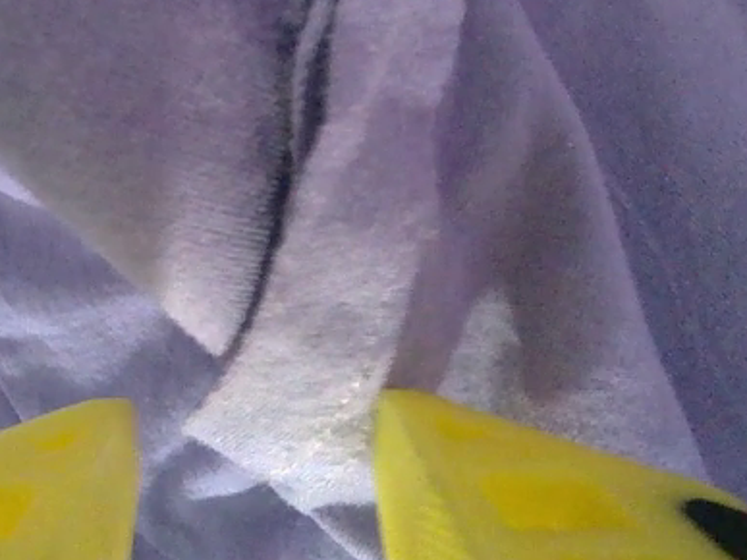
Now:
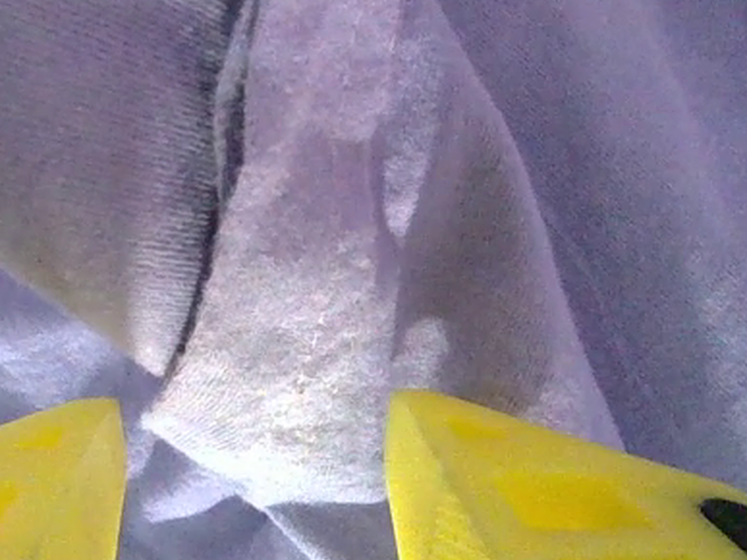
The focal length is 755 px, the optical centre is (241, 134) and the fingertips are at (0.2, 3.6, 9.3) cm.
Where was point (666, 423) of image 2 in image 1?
[739, 409]
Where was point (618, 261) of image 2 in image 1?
[692, 242]
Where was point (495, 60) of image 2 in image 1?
[565, 31]
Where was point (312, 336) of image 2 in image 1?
[377, 315]
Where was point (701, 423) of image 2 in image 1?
out of view
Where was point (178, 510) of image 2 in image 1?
[221, 489]
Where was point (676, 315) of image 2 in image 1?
out of view
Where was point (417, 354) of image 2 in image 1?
[477, 342]
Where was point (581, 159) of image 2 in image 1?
[654, 133]
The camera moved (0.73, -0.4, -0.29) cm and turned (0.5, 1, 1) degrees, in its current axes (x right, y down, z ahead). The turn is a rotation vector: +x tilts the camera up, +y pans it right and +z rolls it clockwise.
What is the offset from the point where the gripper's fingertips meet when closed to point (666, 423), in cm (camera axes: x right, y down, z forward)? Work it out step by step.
In image 1: (739, 409)
Lens distortion: small
With the camera's turn undone = (739, 409) rotated by (-0.5, -1, -1) degrees = (727, 405)
Shift in x = 727 - 666 = 61 px
Pixels from centre = 727 - 241 = 486 px
Depth = (focal length * move right - pixels from centre * move ahead) / shift = (755 * 0.73 - 486 * (-0.29)) / 61 = (551.15 - (-140.94)) / 61 = 692.09 / 61 = 11.3 cm
Right of the camera ~ 6.5 cm
Down from the camera ~ 4.4 cm
Offset = (right, down, depth) - fingertips = (6.5, 4.4, 11.3) - (0.2, 3.6, 9.3) = (6.3, 0.8, 2.0) cm
Would closing now pinch that exact spot? no
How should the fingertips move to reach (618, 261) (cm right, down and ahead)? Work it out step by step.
In image 1: (692, 242)
Lens distortion: small
With the camera's turn undone = (692, 242) rotated by (-0.5, -1, -1) degrees = (677, 240)
Shift in x = 677 - 618 = 59 px
Pixels from centre = 677 - 241 = 436 px
Depth = (focal length * move right - pixels from centre * move ahead) / shift = (755 * 0.73 - 436 * (-0.29)) / 59 = (551.15 - (-126.44)) / 59 = 677.59 / 59 = 11.5 cm
Right of the camera = (x - centre x) * depth / focal length = (618 - 241) * 11.5 / 755 = 5.7 cm
Down from the camera = (y - centre y) * depth / focal length = (261 - 134) * 11.5 / 755 = 1.9 cm
Offset = (right, down, depth) - fingertips = (5.7, 1.9, 11.5) - (0.2, 3.6, 9.3) = (5.5, -1.7, 2.2) cm
Would closing now pinch that exact spot? no
